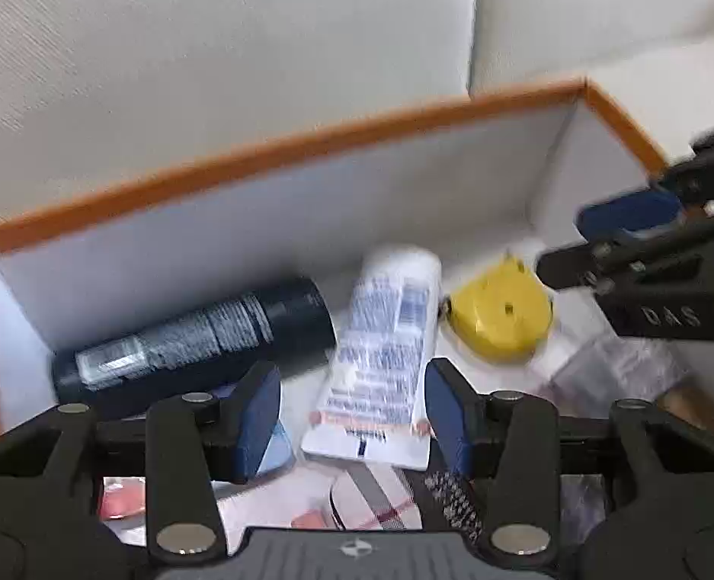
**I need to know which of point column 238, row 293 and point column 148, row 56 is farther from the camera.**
point column 148, row 56

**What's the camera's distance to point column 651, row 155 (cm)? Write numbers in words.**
twenty-four centimetres

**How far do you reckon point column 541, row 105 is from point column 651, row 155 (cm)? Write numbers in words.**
six centimetres

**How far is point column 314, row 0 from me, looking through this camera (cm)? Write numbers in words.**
thirty-four centimetres

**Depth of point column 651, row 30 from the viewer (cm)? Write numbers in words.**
fifty-three centimetres

